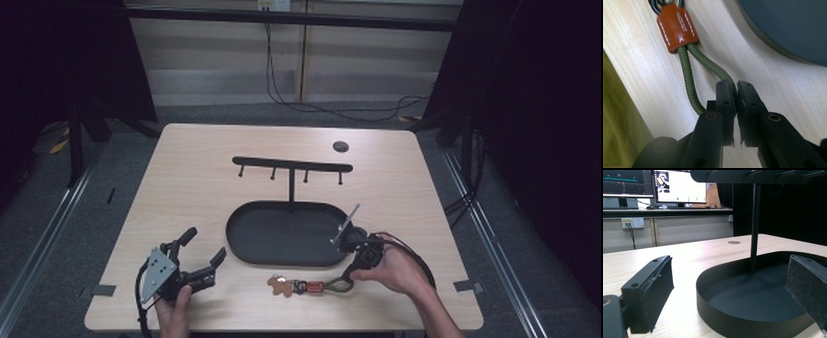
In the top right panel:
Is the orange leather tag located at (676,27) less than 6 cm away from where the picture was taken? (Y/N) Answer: N
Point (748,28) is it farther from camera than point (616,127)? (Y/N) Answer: N
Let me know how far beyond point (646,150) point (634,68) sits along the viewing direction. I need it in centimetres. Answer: Around 8.9 cm
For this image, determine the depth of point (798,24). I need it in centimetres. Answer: Around 10.8 cm
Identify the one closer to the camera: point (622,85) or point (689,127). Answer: Point (689,127)
